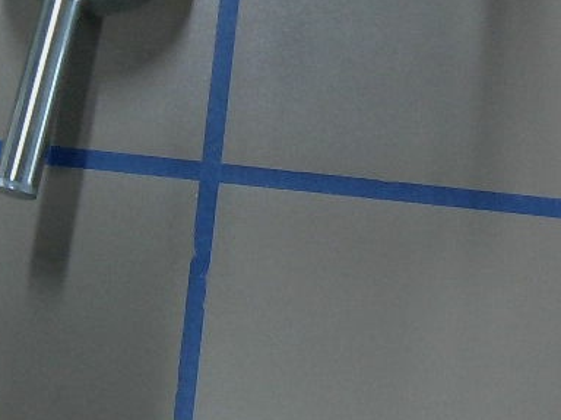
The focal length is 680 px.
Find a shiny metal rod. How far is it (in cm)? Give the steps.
Position in the image: (16, 177)
Opposite edges: (20, 87), (55, 95)
Size in pixels = sqrt((55 - 20)^2 + (95 - 87)^2) = 36 px
True size: about 1.5 cm
Depth = focal length * true size / size in pixels = 680 * 1.5 / 36 = 28.3 cm
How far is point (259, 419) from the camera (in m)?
0.343
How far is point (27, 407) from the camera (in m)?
0.341
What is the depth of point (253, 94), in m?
0.348
